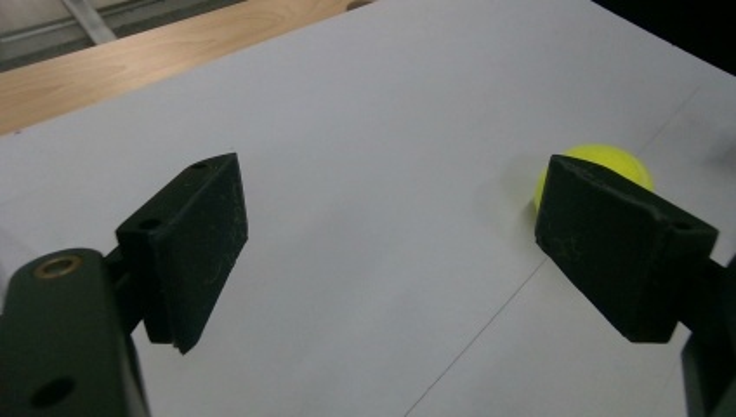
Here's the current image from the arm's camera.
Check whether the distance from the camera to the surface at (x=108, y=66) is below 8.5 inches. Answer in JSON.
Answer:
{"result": false}
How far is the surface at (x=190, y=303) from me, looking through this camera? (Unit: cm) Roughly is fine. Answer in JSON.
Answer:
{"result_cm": 8}
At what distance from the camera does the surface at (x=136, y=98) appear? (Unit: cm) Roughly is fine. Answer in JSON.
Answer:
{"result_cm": 29}
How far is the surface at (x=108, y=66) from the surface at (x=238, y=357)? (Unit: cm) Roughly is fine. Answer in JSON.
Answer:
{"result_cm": 30}
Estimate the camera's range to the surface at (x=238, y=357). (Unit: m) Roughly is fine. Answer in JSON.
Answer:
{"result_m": 0.19}
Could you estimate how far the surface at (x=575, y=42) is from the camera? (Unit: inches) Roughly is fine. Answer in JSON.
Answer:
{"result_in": 17}
